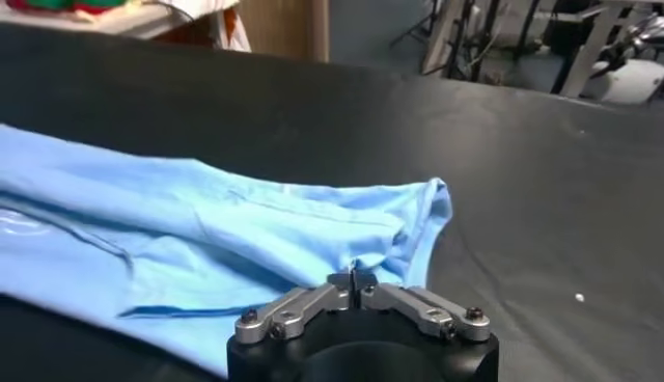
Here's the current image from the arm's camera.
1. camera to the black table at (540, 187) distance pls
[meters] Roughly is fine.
About 0.35 meters.
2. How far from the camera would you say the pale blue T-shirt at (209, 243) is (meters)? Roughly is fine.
Approximately 0.27 meters.
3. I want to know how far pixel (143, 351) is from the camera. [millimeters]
Roughly 227 millimeters.
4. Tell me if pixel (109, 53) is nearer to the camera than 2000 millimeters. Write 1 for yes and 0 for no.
1
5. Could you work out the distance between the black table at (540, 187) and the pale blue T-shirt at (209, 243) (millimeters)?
It's about 329 millimeters.
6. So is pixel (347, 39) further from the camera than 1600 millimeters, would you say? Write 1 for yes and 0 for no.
1
